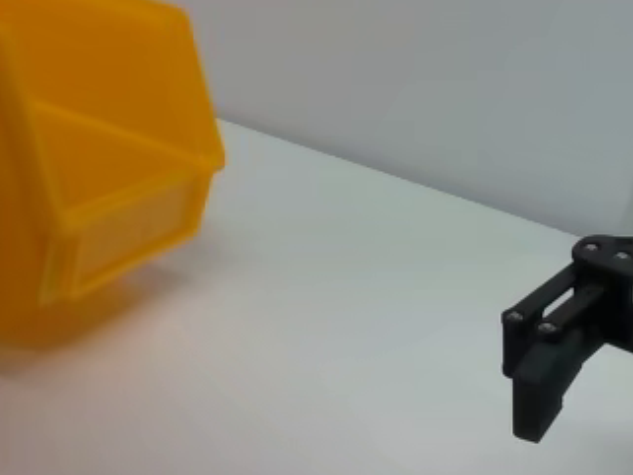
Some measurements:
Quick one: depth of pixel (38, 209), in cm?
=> 41.9 cm
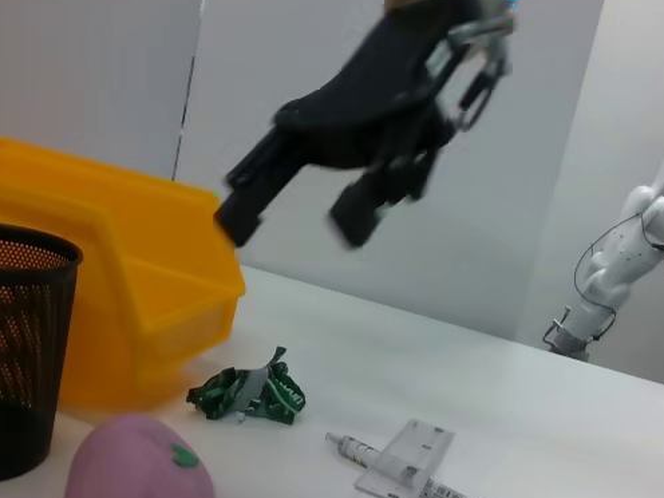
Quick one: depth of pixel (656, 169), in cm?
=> 228.8 cm
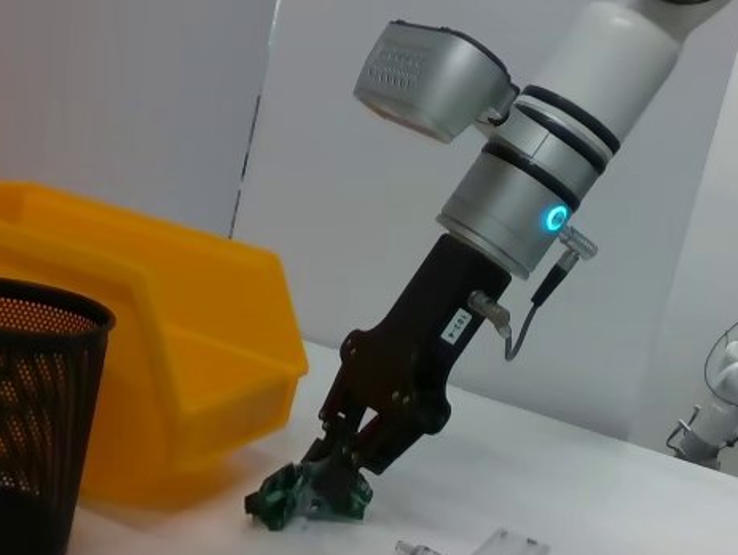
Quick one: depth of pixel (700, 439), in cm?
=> 194.4 cm
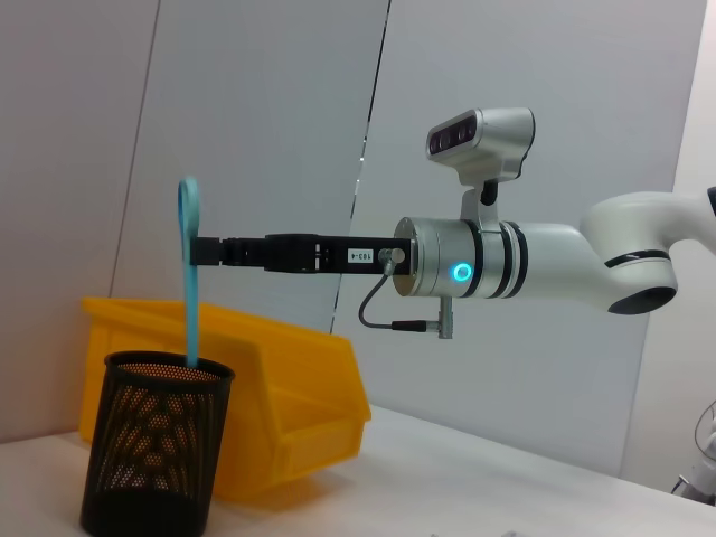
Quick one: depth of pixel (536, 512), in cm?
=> 60.9 cm
